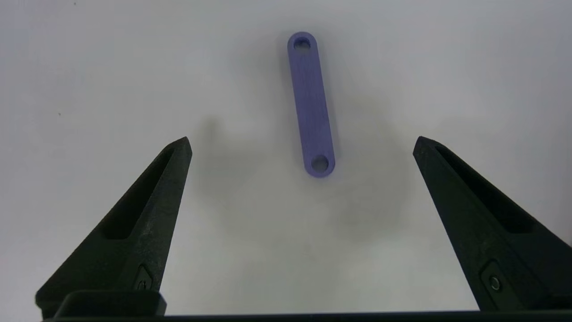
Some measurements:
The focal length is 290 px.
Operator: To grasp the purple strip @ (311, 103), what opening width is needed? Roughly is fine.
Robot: 2 centimetres.
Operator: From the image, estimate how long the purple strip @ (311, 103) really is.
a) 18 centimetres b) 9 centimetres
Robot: b
